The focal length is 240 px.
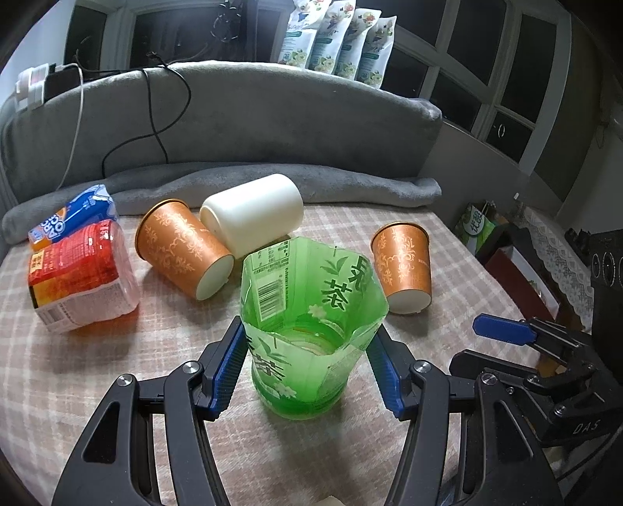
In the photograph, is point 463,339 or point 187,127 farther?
point 187,127

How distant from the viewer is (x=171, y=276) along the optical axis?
184 mm

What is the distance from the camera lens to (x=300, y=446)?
134 millimetres

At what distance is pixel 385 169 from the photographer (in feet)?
1.403

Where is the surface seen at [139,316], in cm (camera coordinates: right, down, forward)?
(-15.5, 5.3, 17.8)

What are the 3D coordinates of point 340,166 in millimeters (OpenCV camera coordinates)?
(57, -160, 391)

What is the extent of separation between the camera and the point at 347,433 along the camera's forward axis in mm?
146

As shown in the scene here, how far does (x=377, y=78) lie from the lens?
42.8 cm

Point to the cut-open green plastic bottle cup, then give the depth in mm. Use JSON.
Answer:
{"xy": [308, 331], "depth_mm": 149}

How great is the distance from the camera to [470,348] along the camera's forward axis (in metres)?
0.219

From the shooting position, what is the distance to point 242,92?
0.831 ft

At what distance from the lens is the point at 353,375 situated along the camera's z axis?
0.603 ft

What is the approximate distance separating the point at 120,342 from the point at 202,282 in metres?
0.100

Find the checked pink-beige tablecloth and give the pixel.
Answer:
(78, 374)

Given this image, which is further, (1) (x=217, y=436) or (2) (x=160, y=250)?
(2) (x=160, y=250)

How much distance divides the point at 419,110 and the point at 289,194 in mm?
325

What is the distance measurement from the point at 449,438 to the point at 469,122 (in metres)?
1.964

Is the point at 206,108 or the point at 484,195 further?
the point at 484,195

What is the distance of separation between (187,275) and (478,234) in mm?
739
